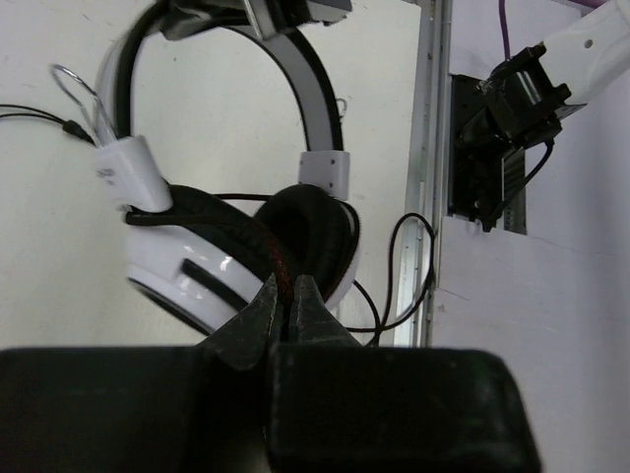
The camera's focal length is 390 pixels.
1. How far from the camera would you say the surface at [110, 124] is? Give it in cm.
Close to 16.6 centimetres.
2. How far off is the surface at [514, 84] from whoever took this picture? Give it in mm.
Close to 381 millimetres.
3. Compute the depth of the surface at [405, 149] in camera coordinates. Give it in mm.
I'd say 481 millimetres.
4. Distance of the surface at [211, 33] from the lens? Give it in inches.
About 18.4 inches.
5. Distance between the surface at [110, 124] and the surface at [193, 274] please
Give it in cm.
About 7.4 centimetres.
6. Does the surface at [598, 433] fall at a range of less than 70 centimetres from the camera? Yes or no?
yes
